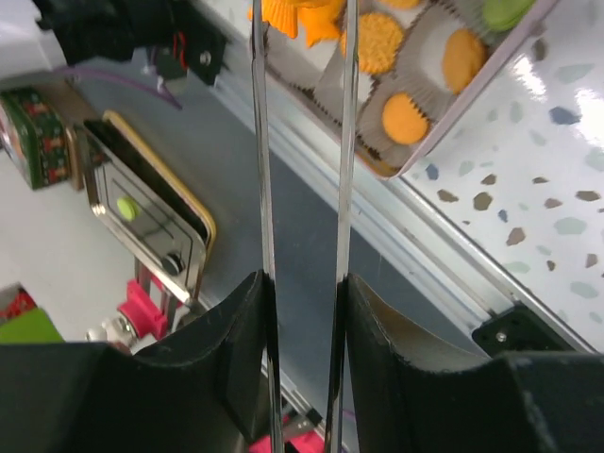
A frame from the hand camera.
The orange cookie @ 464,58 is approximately 3.5 centimeters in width.
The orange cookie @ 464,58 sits 24.8 centimeters from the camera.
